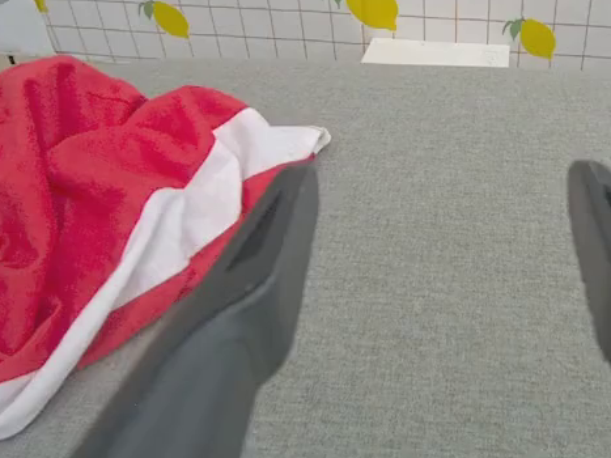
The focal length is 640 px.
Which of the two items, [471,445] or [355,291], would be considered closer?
[471,445]

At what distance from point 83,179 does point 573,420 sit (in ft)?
0.729

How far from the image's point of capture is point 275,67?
497 millimetres

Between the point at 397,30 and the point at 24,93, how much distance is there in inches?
29.57

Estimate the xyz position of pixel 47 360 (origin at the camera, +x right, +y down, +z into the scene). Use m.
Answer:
(-0.100, 0.050, 0.280)

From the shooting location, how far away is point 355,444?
246 millimetres

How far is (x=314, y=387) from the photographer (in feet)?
0.867

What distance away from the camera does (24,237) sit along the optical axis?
11.58 inches

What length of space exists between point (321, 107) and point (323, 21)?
61.6cm

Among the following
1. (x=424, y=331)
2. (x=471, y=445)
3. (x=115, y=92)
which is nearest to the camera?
(x=471, y=445)

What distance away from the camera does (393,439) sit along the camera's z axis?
24.4 cm

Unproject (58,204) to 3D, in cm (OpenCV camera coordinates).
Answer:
(-10.7, -1.2, 30.3)

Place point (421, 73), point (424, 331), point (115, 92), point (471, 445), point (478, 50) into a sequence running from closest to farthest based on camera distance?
point (471, 445), point (424, 331), point (115, 92), point (421, 73), point (478, 50)

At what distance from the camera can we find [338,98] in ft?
1.428

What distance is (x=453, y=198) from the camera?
0.333m

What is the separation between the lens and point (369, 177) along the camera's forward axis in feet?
1.172

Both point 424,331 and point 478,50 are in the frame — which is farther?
point 478,50

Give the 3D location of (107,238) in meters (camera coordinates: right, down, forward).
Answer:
(-0.084, 0.003, 0.297)

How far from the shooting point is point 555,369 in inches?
9.83

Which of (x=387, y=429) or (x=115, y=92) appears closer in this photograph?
(x=387, y=429)

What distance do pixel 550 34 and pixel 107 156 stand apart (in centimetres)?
77.8

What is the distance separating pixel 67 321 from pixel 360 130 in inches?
7.65

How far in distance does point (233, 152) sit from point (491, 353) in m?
0.165
